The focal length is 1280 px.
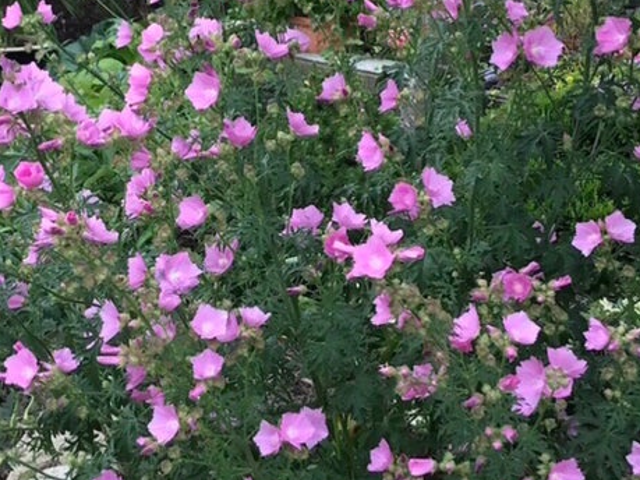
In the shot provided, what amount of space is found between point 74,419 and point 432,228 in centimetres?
73

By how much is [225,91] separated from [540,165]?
55cm

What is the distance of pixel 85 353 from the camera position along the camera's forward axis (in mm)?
2217

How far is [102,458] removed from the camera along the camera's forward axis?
2094mm

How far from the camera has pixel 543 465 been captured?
1920mm

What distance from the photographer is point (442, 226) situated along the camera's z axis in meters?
1.97

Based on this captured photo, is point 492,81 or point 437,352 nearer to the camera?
point 437,352

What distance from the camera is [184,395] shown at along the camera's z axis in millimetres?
1977

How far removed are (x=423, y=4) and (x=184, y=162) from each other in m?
0.46

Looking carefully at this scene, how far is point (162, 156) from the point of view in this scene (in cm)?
197

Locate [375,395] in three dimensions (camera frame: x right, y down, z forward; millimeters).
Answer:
(89, 249, 2070)

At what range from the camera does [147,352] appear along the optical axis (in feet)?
6.20

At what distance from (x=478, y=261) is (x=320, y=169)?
359 millimetres

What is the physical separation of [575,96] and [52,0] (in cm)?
472

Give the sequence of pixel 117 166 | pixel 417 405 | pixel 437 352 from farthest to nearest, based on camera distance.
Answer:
pixel 117 166, pixel 417 405, pixel 437 352

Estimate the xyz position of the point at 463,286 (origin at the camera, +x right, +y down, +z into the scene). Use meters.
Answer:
(0.24, 0.08, 2.19)

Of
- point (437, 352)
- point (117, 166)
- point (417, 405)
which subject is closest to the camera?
point (437, 352)

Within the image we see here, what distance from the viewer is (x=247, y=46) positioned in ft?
7.72

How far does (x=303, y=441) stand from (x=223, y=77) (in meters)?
0.62

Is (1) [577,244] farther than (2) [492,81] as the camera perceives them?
No

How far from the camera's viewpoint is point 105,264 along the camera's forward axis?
1.98 metres

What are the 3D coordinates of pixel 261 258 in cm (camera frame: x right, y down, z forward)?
(-10, 3, 213)

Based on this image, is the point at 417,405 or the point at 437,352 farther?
the point at 417,405
